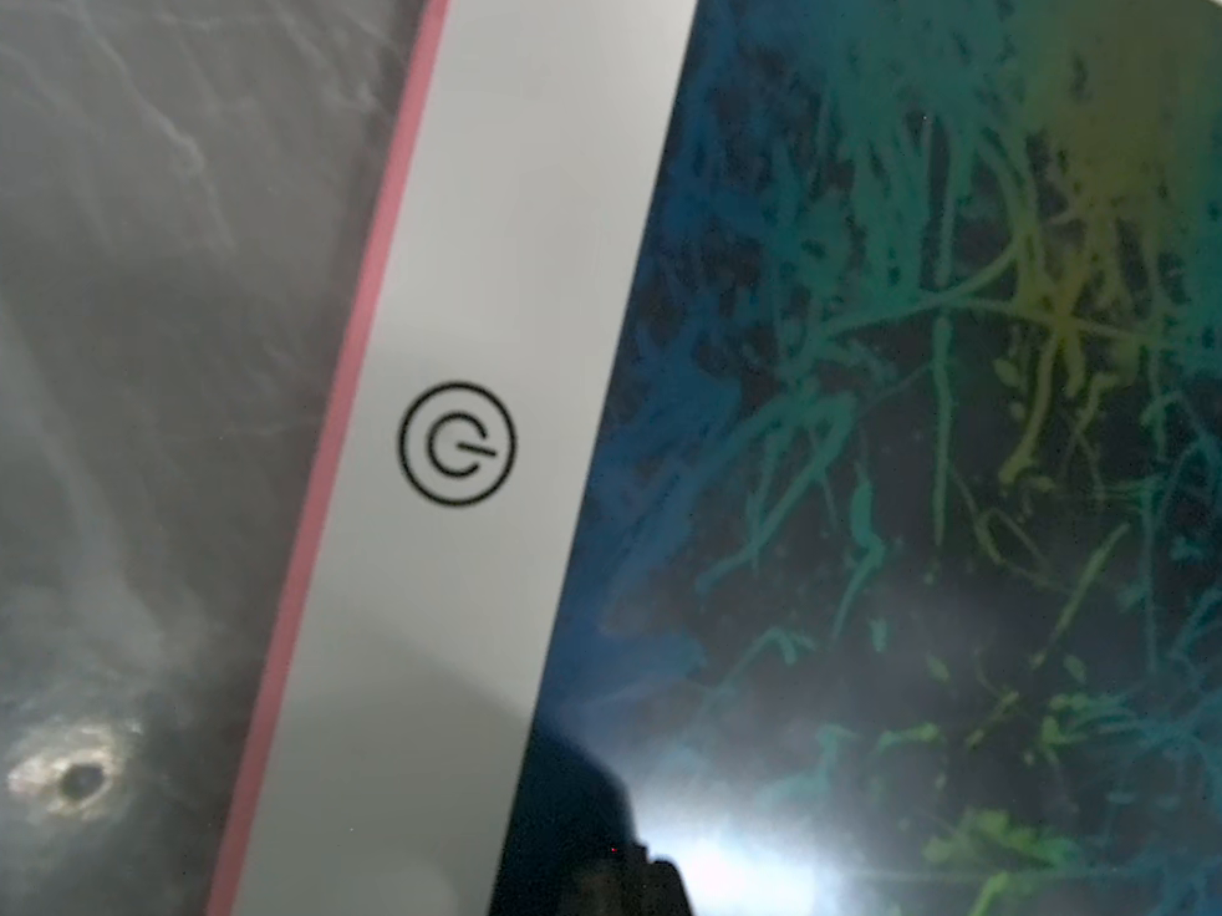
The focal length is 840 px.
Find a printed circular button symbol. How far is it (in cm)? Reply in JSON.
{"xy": [459, 428], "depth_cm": 9.0}
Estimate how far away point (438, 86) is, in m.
0.091
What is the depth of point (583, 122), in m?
0.094
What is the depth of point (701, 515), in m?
0.099
